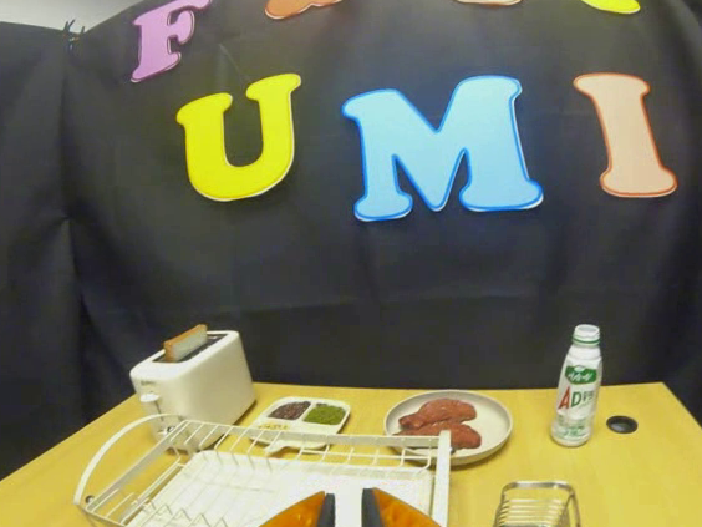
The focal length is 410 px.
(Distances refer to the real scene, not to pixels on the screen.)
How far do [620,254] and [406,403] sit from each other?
1.674 ft

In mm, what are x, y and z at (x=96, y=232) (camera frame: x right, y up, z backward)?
(-663, 123, -926)

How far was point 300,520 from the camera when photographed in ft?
0.33

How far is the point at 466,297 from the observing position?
73.9cm

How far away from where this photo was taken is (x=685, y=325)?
612 mm

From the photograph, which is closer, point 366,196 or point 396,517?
point 396,517

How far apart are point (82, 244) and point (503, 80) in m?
1.09

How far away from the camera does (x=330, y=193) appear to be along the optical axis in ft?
2.59

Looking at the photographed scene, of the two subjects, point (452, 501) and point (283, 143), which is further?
point (283, 143)

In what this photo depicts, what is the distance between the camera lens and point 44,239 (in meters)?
0.83

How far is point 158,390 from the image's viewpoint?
0.55m

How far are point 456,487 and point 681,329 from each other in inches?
23.57

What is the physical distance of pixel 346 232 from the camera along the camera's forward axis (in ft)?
2.59

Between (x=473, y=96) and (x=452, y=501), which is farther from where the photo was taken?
(x=473, y=96)

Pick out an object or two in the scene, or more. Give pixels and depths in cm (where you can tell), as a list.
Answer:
- small two-part dish (305, 413): 67.5 cm
- white wire dish rack (203, 484)
- white bottle (576, 386): 46.7 cm
- white toaster (193, 378): 58.5 cm

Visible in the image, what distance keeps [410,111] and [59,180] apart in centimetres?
89.4

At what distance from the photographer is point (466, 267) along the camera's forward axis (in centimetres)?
73.3

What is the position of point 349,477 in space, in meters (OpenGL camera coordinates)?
(-0.003, -0.320, -0.466)
